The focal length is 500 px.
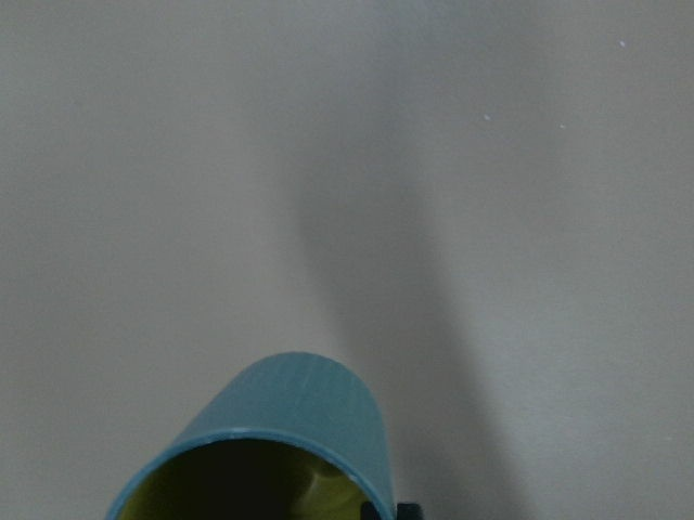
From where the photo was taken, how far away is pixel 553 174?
364mm

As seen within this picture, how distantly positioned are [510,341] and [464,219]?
0.100 metres

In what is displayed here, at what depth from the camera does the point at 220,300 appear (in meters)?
0.442

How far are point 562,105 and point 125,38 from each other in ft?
1.210

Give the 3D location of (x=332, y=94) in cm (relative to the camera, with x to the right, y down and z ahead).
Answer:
(-1.3, -13.1, 40.0)

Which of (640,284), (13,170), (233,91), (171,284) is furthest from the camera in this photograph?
(13,170)

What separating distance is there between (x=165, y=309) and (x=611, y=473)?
39.0cm

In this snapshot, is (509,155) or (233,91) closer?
(509,155)

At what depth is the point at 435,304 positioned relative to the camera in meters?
0.395

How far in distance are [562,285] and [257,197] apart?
0.251 m

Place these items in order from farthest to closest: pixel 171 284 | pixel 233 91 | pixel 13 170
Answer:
pixel 13 170
pixel 171 284
pixel 233 91

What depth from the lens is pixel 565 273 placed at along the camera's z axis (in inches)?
14.52

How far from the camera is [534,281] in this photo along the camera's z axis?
375mm

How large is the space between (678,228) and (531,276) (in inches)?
4.02

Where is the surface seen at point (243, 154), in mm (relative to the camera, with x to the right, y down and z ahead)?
(-89, -88, 424)

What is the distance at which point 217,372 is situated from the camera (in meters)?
0.450

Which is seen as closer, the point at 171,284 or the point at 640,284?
the point at 640,284

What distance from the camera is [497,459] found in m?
0.395

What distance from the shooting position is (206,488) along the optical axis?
19.7cm

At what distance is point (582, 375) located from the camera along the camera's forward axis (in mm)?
373

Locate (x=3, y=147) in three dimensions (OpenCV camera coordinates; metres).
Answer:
(-0.336, -0.108, 0.486)

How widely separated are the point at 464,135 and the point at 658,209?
0.144 m

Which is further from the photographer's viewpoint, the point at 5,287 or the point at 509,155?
the point at 5,287
